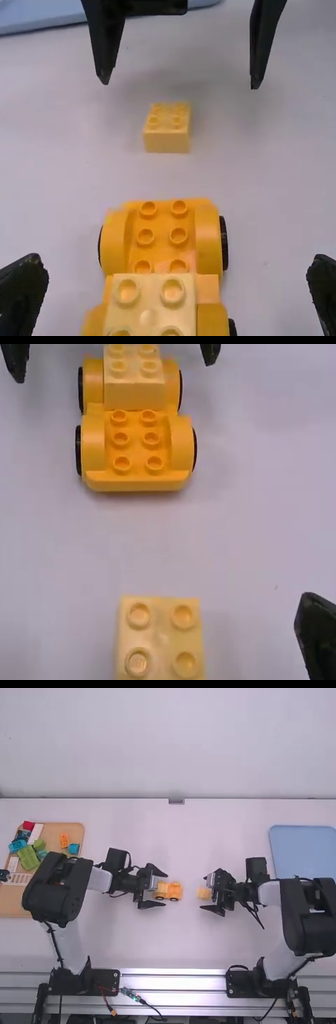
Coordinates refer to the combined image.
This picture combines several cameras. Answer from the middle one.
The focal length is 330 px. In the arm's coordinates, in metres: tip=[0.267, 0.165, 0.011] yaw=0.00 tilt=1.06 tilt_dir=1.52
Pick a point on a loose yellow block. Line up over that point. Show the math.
Loose yellow block: at (159, 645)
Spot straight below the gripper: (130, 634)
Gap right in the picture ≈ 0.011 m
Gap up in the picture ≈ -0.004 m
Picture right, in the arm's axes = (cos(yaw), sin(yaw)) = (cos(0.00), sin(0.00)) = (1.000, 0.000)
Picture up, in the arm's axes = (-sin(yaw), cos(yaw)) = (0.000, 1.000)
Move = gap right * picture right + gap up * picture up = 0.011 * (1.000, 0.000) + (-0.004) * (0.000, 1.000) = (0.011, -0.004) m
Target = tip + move = (0.267, 0.165) + (0.011, -0.004) = (0.278, 0.161) m
Length of the move = sqrt(0.011^2 + (-0.004)^2) = 0.012 m
Lined up to begin with (within 0.02 m)? 0.012 < 0.02, so yes
